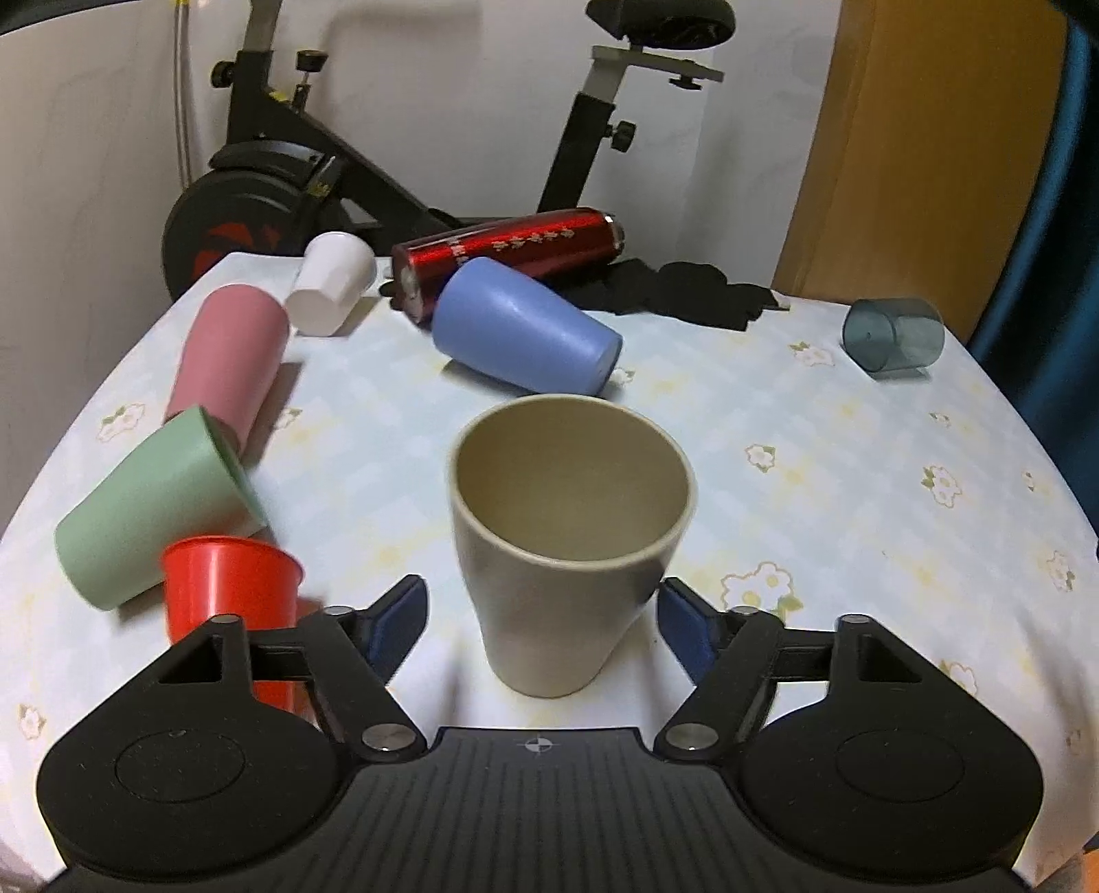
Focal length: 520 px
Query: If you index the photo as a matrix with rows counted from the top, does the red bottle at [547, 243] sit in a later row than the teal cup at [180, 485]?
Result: no
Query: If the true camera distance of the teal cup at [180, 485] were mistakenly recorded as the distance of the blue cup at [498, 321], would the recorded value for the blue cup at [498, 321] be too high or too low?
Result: too low
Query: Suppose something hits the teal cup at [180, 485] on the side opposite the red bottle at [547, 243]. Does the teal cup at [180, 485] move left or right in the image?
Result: right
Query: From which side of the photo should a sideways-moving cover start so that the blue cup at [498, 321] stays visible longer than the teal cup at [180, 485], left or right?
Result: left
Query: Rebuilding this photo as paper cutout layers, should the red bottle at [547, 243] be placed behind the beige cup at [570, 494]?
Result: yes
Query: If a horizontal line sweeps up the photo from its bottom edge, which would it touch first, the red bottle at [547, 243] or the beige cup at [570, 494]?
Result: the beige cup
